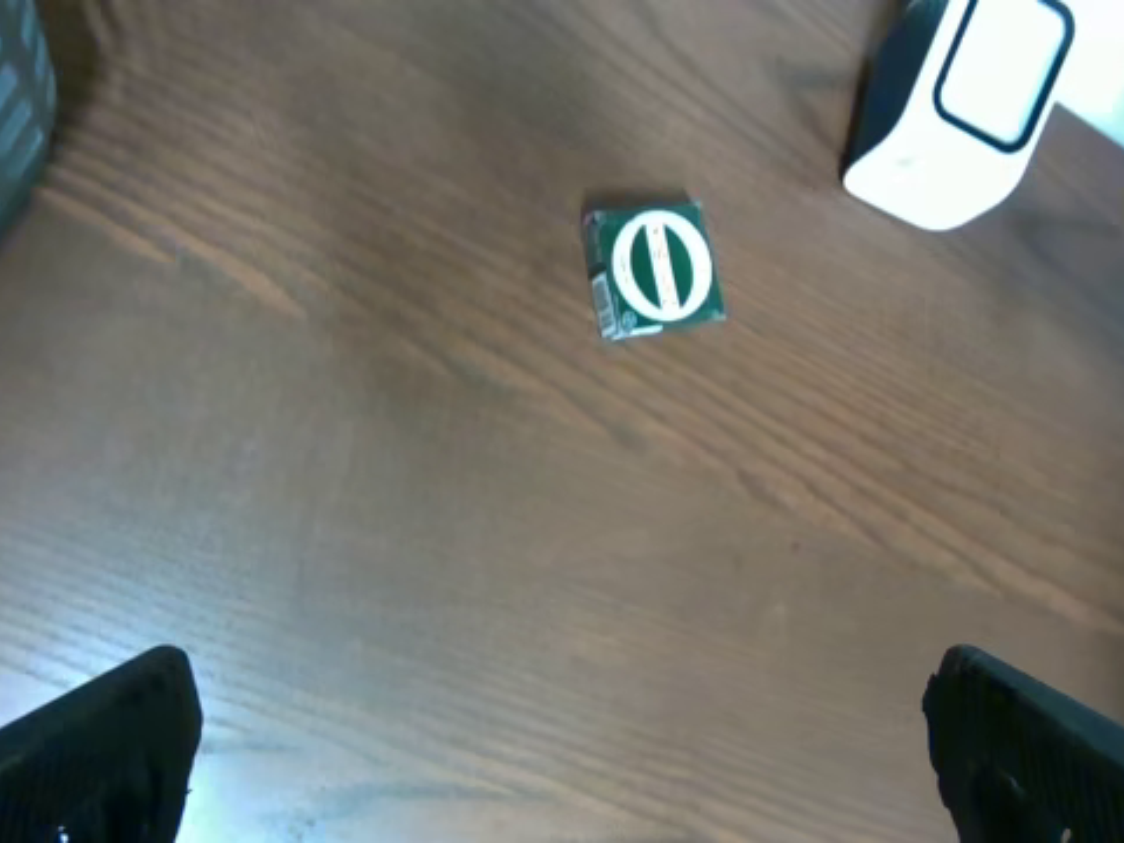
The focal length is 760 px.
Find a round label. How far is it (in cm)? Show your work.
Position in the image: (682, 282)
Edges: (662, 211), (662, 321)
Size in the image = 321 − 211 = 110 px
Real size ≈ 5.8 cm
Depth = focal length × real size / size in the image = 760 × 5.8 / 110 = 40.1 cm
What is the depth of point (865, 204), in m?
0.473
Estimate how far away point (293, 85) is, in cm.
36.4
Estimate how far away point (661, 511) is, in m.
0.409
